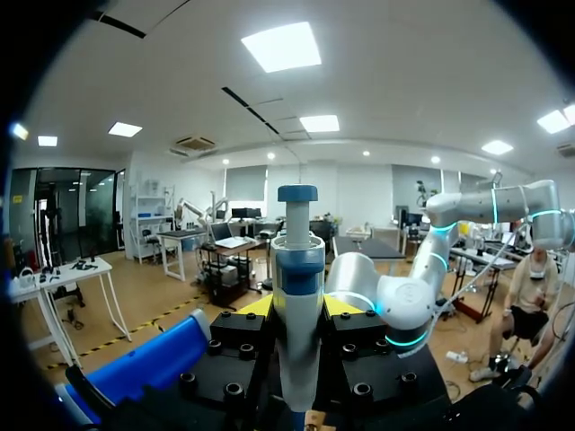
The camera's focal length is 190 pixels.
distance the surface at (x=157, y=288) to the surface at (x=173, y=290)	0.31 m.
the surface at (x=384, y=218) camera depth	4.92 m.
distance camera to the surface at (x=157, y=288)	2.18 m.
d(the surface at (x=247, y=207), the surface at (x=358, y=144))	3.87 m.
the surface at (x=423, y=255) distance to camera	0.40 m.
nearer to lens (the surface at (x=172, y=136) / the surface at (x=247, y=207))	The surface at (x=172, y=136).
depth to the surface at (x=173, y=290)	2.22 m.
